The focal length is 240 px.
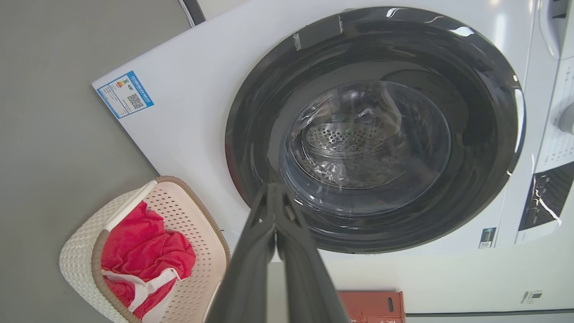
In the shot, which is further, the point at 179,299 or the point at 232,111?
the point at 179,299

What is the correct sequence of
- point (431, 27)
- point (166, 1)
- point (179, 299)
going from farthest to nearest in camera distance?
point (166, 1) > point (179, 299) > point (431, 27)

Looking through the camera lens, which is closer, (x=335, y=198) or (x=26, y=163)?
(x=26, y=163)

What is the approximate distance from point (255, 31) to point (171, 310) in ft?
1.831

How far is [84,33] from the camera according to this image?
45.7cm

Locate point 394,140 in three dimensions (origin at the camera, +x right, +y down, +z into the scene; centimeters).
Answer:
(20.6, -4.1, 46.4)

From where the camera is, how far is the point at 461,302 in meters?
1.284

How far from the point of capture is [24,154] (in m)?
0.343

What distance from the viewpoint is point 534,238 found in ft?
1.638

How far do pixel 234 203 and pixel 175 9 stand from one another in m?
0.660

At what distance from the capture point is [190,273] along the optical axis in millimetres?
494

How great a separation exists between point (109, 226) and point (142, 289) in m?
0.135

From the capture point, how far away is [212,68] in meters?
0.379

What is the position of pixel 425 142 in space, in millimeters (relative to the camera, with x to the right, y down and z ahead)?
(250, -34, 437)

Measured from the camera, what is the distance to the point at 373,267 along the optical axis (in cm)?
123.6

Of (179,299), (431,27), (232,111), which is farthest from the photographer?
(179,299)

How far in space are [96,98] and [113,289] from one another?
372 mm

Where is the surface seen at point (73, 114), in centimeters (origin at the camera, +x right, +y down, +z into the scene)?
(-40.7, -8.9, 41.8)

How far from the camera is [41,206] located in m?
0.353

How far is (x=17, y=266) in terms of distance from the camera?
0.311 m

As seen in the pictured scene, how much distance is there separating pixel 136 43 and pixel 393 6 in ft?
1.969

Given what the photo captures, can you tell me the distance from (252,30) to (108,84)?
30.6 cm

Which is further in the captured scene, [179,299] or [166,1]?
[166,1]
